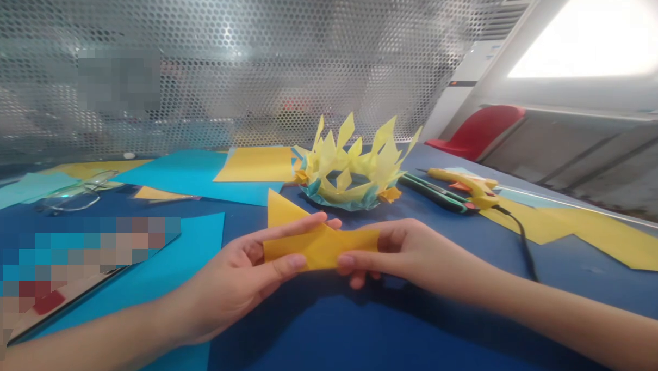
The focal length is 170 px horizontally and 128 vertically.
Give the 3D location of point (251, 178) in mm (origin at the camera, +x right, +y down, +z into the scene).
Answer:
(-152, -19, 309)

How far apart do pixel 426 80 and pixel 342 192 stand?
0.508 m

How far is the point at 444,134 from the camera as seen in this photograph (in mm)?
2683

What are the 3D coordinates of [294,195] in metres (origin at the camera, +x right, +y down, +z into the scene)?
(-0.062, 0.023, 0.293)

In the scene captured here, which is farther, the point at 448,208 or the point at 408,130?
the point at 408,130

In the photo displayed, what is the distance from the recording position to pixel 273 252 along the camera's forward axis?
0.136 m

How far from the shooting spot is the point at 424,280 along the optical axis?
139 millimetres

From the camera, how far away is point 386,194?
0.890ft

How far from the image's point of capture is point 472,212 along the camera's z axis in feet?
0.987

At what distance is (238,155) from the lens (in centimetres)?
38.6

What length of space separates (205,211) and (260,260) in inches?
6.31

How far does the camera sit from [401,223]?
17.1 centimetres

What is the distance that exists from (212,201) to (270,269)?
7.95 inches

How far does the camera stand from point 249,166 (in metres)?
0.346

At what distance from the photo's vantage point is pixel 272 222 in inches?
6.04

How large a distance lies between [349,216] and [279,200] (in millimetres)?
132

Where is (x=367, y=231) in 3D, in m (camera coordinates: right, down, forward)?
(0.033, 0.056, 0.165)

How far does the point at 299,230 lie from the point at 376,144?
243 millimetres

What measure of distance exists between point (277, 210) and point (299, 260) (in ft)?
0.198
